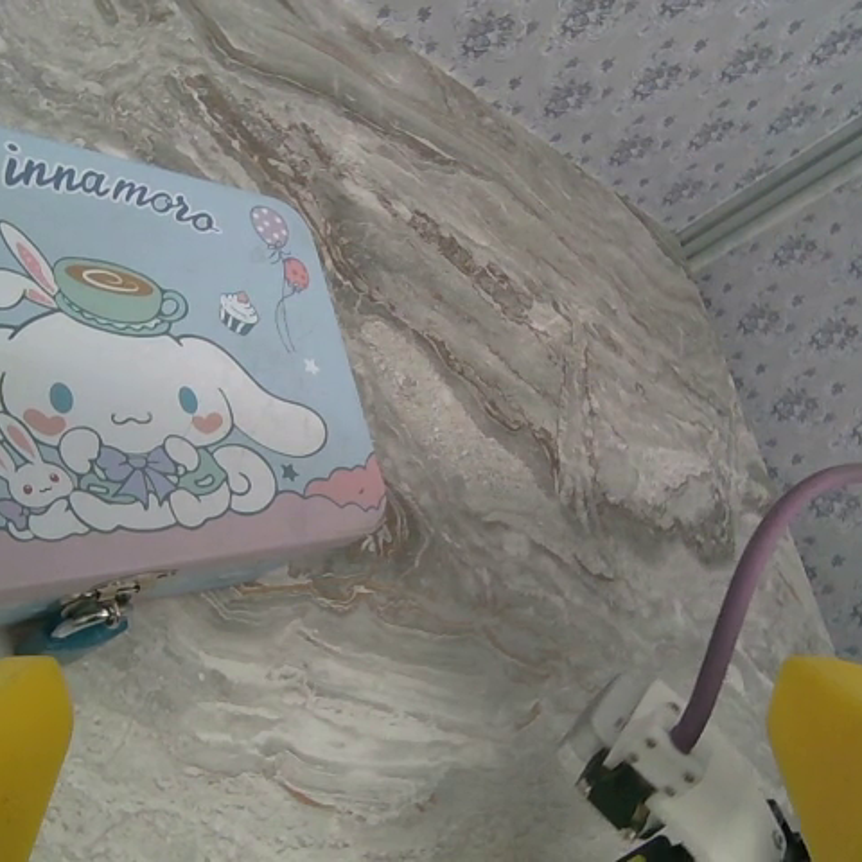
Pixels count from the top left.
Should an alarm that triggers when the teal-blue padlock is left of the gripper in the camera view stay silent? No.
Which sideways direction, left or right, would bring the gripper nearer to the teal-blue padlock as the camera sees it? Left.
